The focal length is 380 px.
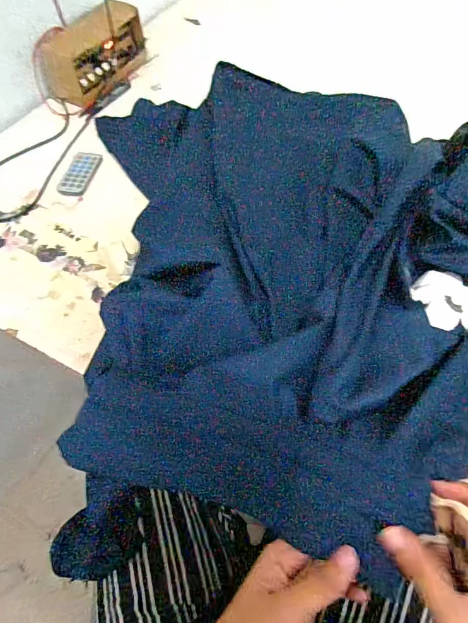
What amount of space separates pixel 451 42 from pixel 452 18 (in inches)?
2.38

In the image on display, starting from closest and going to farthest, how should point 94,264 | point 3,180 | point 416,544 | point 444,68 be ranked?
point 416,544, point 94,264, point 3,180, point 444,68

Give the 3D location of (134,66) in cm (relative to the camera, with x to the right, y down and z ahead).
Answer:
(-17.5, -42.7, 69.9)

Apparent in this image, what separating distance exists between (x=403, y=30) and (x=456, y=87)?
0.636ft

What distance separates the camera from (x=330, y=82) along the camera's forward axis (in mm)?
756

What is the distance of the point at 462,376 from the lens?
13.62 inches

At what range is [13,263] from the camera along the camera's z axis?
494 millimetres

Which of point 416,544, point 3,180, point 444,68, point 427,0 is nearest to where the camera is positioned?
point 416,544

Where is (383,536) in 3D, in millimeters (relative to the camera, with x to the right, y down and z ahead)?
(101, 152, 241)

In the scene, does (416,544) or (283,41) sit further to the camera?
(283,41)

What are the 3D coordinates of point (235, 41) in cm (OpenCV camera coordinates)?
(0.4, -53.5, 79.6)

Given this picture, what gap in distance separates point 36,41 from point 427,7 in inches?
30.34

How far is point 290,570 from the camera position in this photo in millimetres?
245

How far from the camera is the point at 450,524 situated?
256mm

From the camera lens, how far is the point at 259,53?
0.791 m

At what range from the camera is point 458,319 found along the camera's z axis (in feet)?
1.202

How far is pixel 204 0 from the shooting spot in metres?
0.862

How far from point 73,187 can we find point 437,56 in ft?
2.455

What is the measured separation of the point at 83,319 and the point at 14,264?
13.5 centimetres

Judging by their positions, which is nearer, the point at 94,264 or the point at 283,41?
the point at 94,264

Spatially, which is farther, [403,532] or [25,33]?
[25,33]

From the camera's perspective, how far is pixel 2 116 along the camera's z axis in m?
0.631

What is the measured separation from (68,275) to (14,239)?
4.09 inches
